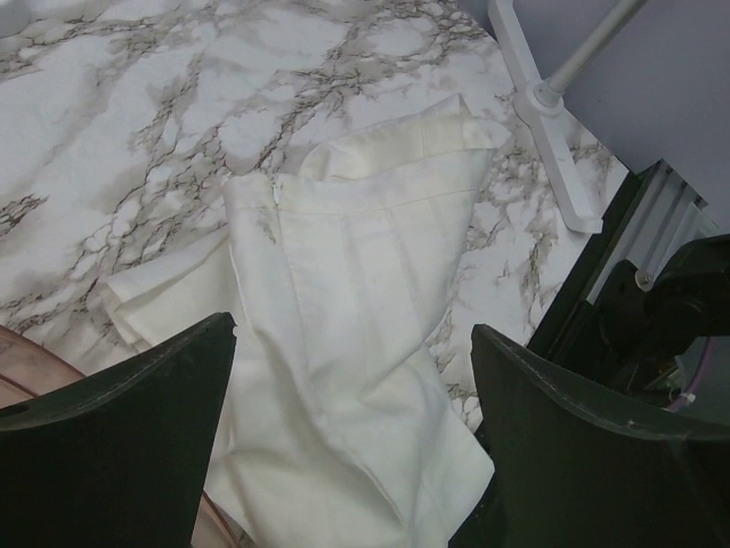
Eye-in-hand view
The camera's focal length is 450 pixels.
Prompt: Camera-to-pixel (x=614, y=333) range?
Response: 18.0 inches

Prompt: In this picture, how far from the camera is pixel (x=19, y=355)?
Response: 11.5 inches

Prompt: Depth reading at pixel (x=355, y=168)?
Response: 15.2 inches

Prompt: How far into the scene is pixel (x=63, y=209), counting from the camera?
Response: 13.1 inches

Prompt: What's the length of the vector from pixel (x=355, y=168) to pixel (x=19, y=355)?
Response: 11.0 inches

Prompt: Could you figure out which of pixel (x=569, y=507) and pixel (x=697, y=328) is farther away?
Response: Pixel (x=697, y=328)

